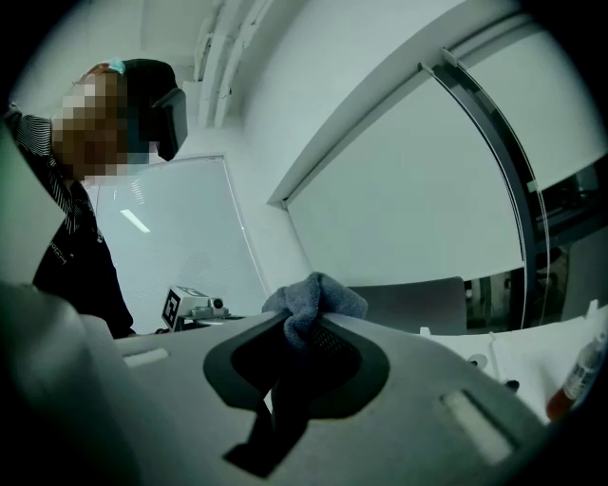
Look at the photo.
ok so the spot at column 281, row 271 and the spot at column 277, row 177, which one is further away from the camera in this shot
spot at column 281, row 271

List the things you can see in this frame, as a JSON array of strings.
["gripper", "blue-grey cloth", "person wearing a headset", "whiteboard", "white device with a black-and-white marker", "white table", "bottle with reddish-brown contents", "window or glass panel", "pipes"]

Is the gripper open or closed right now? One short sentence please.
The gripper looks closed, with its dark jaw tips brought together on the fabric.

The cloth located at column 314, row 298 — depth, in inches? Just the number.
3.9

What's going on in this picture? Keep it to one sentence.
A wide-angle wrist camera view shows a gripper with a blue-grey cloth at its tips over a white table, while a person in a headset stands to the left in a white-walled room.

